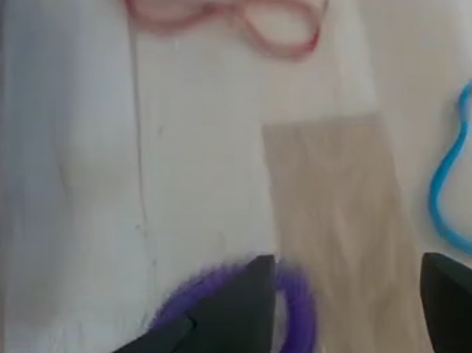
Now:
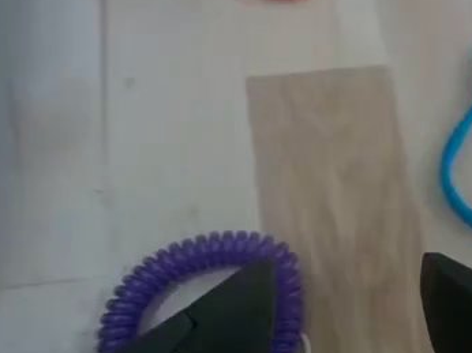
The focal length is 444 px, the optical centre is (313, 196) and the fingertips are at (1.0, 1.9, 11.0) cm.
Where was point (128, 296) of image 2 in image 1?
[165, 317]
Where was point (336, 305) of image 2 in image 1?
[345, 319]
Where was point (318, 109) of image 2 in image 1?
[324, 151]
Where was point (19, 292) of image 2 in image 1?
[71, 316]
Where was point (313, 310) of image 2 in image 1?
[324, 324]
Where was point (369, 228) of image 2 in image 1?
[370, 251]
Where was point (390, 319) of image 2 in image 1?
[393, 331]
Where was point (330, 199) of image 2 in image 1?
[337, 228]
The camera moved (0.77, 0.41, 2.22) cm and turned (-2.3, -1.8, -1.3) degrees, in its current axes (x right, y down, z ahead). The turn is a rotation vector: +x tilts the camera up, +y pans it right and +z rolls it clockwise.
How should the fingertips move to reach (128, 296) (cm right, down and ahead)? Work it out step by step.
Same point in image 1: (165, 317)
Lens distortion: small
Corrected for the turn = (165, 317) rotated by (2.3, 1.8, 1.3) degrees = (179, 294)
Parallax in x = 179 - 128 = 51 px
Pixels from centre = 179 - 313 = -134 px
Depth = (focal length · move right - pixels from centre · move ahead) / parallax = (444 · 0.77 - (-134) · 2.22) / 51 = (341.88 - (-297.48)) / 51 = 639.36 / 51 = 12.5 cm
Right of the camera = (x - centre x) · depth / focal length = (128 - 313) · 12.5 / 444 = -5.2 cm
Down from the camera = (y - centre y) · depth / focal length = (296 - 196) · 12.5 / 444 = 2.8 cm
From the fingertips = (right, down, depth) - fingertips = (-5.2, 2.8, 12.5) - (1.0, 1.9, 11.0) = (-6.2, 0.9, 1.5) cm
Between the fingers? no
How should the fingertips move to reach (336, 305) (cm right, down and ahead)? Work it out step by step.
Same point in image 1: (345, 319)
Lens distortion: small
Corrected for the turn = (345, 319) rotated by (2.3, 1.8, 1.3) degrees = (356, 301)
Parallax in x = 356 - 336 = 20 px
Pixels from centre = 356 - 313 = 43 px
Depth = (focal length · move right - pixels from centre · move ahead) / parallax = (444 · 0.77 - 43 · 2.22) / 20 = (341.88 - 95.46) / 20 = 246.42 / 20 = 12.3 cm
Right of the camera = (x - centre x) · depth / focal length = (336 - 313) · 12.3 / 444 = 0.6 cm
Down from the camera = (y - centre y) · depth / focal length = (305 - 196) · 12.3 / 444 = 3.0 cm
From the fingertips = (right, down, depth) - fingertips = (0.6, 3.0, 12.3) - (1.0, 1.9, 11.0) = (-0.4, 1.1, 1.3) cm
Between the fingers? maybe
